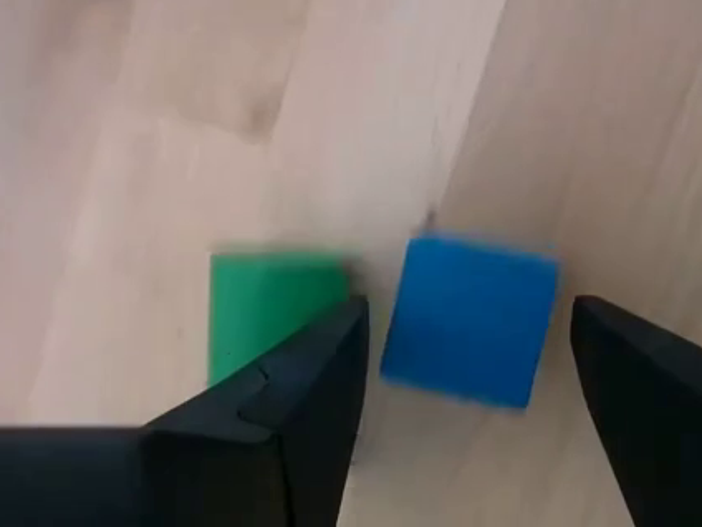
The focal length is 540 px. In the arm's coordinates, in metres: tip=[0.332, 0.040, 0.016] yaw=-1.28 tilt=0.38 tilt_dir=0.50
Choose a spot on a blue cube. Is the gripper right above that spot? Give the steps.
Blue cube: at (469, 320)
Where the gripper would land: (469, 327)
Error right in the image ≈ 0.001 m
Error up in the image ≈ 0.002 m
Image right, in the arm's axes = (cos(yaw), sin(yaw)) = (cos(-1.28), sin(-1.28)) = (0.287, -0.958)
Image up, in the arm's axes = (-sin(yaw), cos(yaw)) = (0.958, 0.287)
Move = error right × image right + error up × image up = 0.001 × (0.287, -0.958) + 0.002 × (0.958, 0.287) = (0.002, 0.000) m
Goal = tip + move = (0.332, 0.040) + (0.002, 0.000) = (0.334, 0.040) m
Distance to move = √(0.002² + 0.000²) = 0.002 m
Lined up (within 0.02 m)? 0.002 < 0.02, so yes
